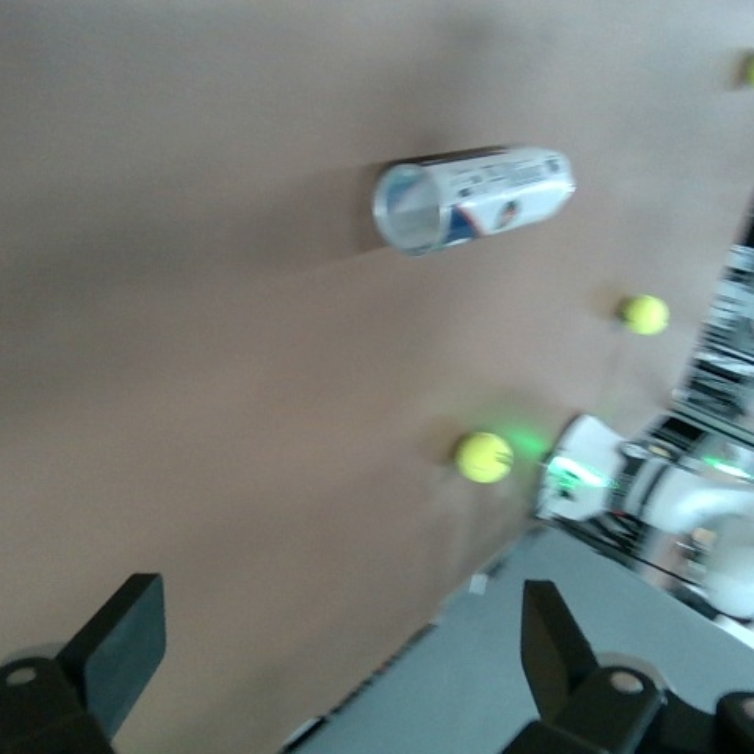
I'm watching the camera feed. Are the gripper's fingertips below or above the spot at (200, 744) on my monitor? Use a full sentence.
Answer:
The gripper's fingertips appear above the spot at (200, 744) in the image.
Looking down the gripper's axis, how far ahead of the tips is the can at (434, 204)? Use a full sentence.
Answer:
Looking down the gripper's axis, the fingertips are behind the can at (434, 204) by 348 mm.
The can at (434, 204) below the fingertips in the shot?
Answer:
No.
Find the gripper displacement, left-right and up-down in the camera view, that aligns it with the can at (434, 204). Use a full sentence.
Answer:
In its own frame, the gripper should go toward the can at (434, 204) by 52 mm right and 178 mm up.
